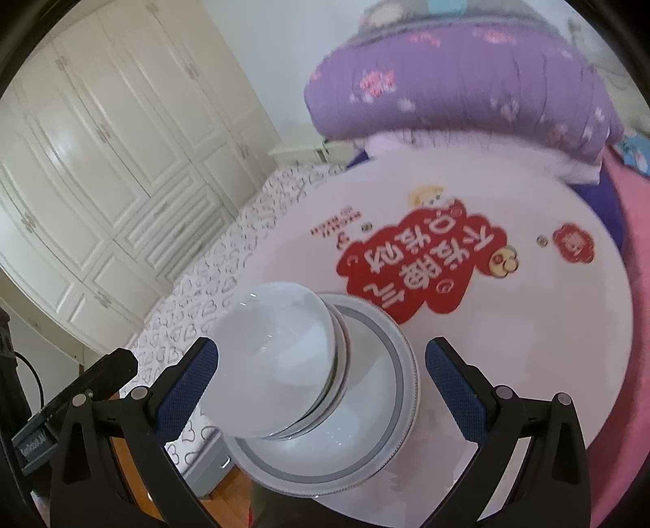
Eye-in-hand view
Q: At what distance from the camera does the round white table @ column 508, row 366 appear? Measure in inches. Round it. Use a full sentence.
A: From the viewpoint of this photo, the round white table @ column 508, row 366 is 7 inches away.
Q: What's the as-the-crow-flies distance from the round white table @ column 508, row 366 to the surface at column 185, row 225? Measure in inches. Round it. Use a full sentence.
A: The round white table @ column 508, row 366 and the surface at column 185, row 225 are 75 inches apart.
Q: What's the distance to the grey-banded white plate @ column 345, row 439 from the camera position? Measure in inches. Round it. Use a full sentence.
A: From where the picture was taken, the grey-banded white plate @ column 345, row 439 is about 7 inches away.
